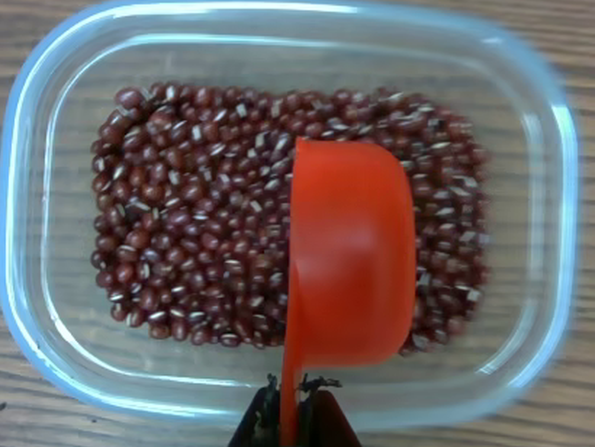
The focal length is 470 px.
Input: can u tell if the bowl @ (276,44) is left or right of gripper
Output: The answer is left.
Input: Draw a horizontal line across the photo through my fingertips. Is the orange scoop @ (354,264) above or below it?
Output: The orange scoop @ (354,264) appears above the fingertips in the photo.
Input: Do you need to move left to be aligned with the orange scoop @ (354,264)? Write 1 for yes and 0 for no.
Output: 0
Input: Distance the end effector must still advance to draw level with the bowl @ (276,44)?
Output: Approx. 14.1 cm.
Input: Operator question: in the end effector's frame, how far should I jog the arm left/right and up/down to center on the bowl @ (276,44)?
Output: Shift 1.4 cm left and 6.4 cm up.
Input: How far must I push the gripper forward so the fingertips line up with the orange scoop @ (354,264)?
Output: I'd say 1.5 cm.
